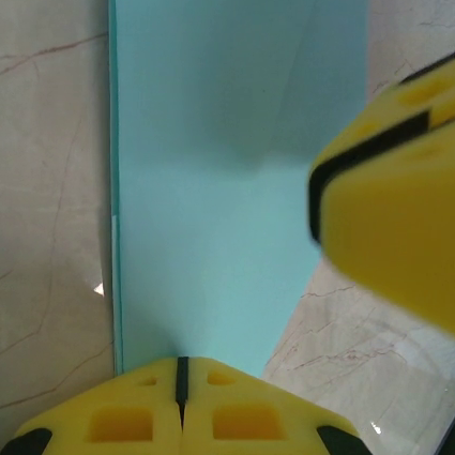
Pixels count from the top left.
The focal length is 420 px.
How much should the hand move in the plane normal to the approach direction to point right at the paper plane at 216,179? Right by 0.8 centimetres and up by 4.0 centimetres.
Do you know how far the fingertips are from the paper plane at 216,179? 4.6 centimetres.
